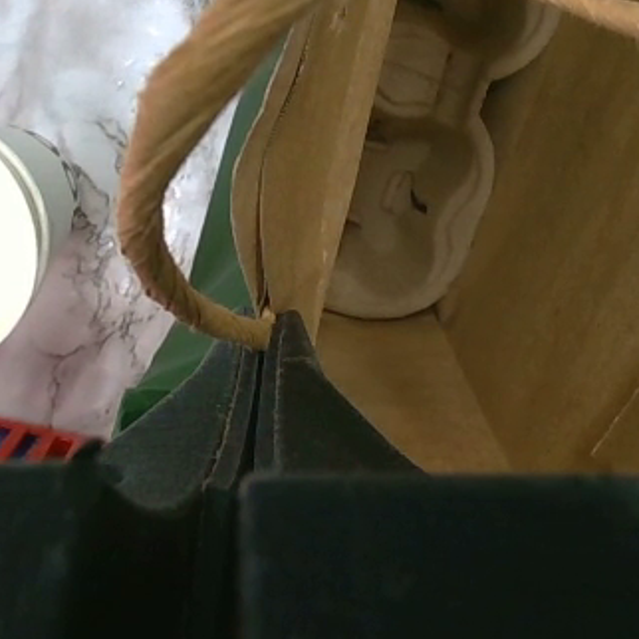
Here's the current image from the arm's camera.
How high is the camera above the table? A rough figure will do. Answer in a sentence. It's 37 cm up.
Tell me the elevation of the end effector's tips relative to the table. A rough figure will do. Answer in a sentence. The drop is 23 cm.
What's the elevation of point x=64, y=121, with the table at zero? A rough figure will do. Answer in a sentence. It's 0 cm up.
